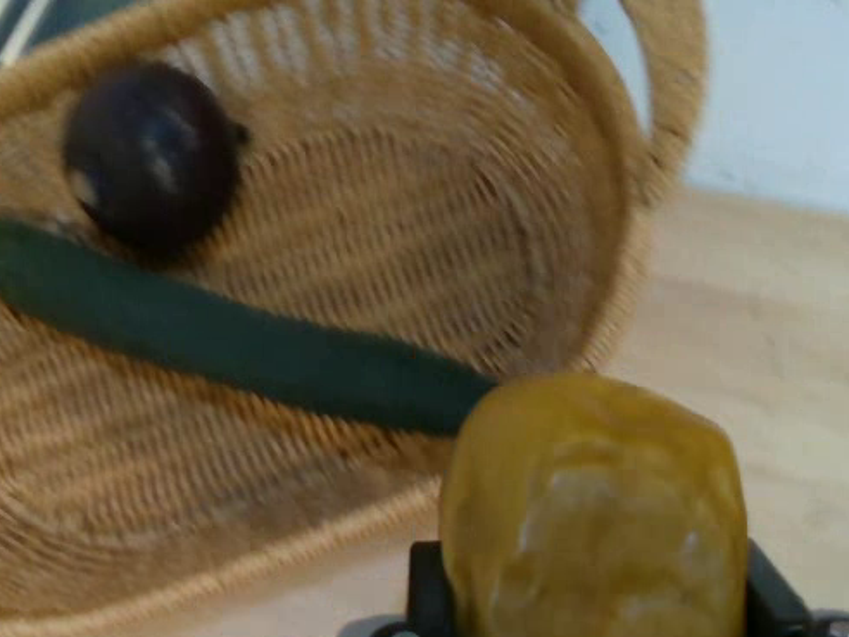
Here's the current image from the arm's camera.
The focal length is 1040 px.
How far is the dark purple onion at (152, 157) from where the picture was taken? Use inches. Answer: 16.8 in
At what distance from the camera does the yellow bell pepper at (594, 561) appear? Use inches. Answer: 5.9 in
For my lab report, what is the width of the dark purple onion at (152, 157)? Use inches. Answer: 3.0 in
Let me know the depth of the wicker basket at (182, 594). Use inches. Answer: 14.6 in
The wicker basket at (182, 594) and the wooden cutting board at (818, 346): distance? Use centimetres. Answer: 26.5 cm
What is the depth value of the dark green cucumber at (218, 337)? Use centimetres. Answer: 41.3 cm
